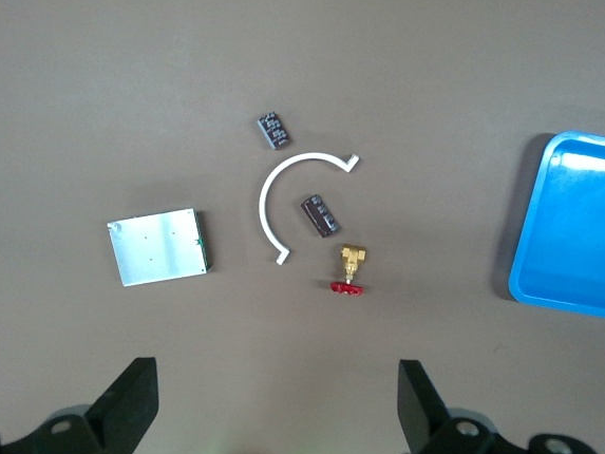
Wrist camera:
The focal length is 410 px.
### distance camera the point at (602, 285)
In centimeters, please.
Roughly 65.0 cm.

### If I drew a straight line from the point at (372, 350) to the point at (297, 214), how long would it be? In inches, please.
Roughly 10.1 in.

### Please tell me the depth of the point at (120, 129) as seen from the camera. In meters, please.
Roughly 0.610 m.

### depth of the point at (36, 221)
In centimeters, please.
Roughly 63.3 cm.

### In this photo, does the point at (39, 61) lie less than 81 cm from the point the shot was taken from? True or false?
True.

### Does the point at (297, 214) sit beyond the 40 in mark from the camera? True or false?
False.

